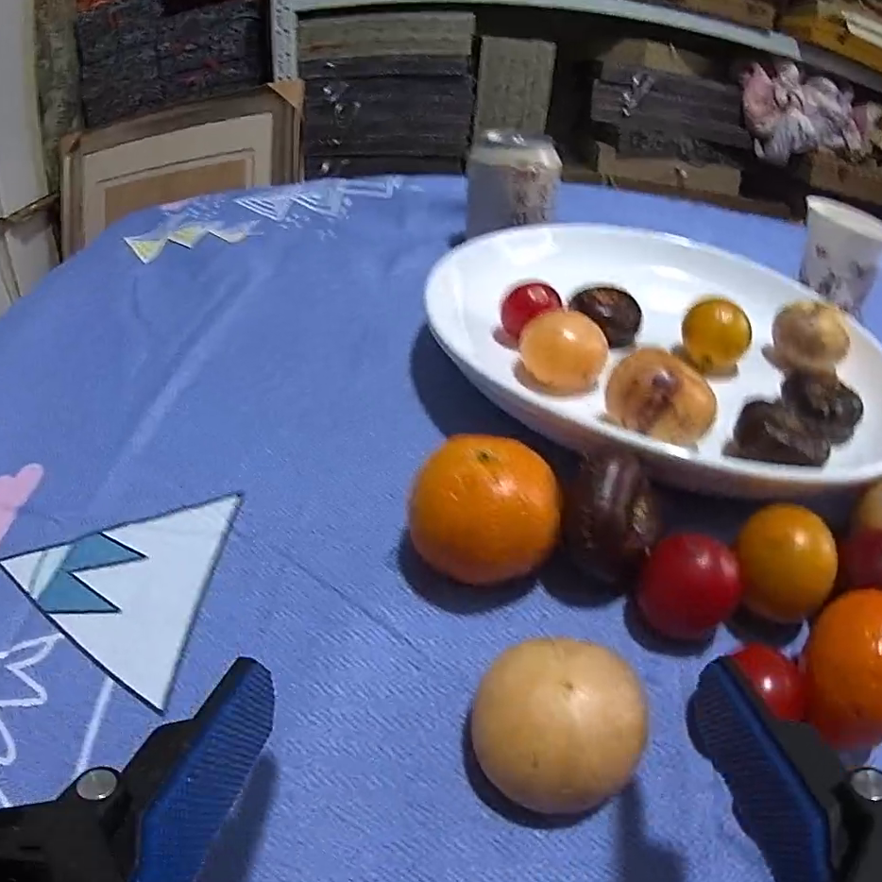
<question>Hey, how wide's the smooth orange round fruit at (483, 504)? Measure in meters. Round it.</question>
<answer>It measures about 0.04 m.</answer>
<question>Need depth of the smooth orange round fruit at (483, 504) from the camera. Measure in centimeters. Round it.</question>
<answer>Depth: 16 cm.</answer>
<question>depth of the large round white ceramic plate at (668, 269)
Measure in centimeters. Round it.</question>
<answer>35 cm from the camera.</answer>
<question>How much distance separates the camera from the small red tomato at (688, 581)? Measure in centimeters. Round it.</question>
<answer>Close to 16 cm.</answer>
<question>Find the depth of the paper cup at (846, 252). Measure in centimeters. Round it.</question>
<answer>31 cm.</answer>
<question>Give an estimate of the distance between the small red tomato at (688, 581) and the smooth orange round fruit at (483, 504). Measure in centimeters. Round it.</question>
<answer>Best guess: 6 cm.</answer>
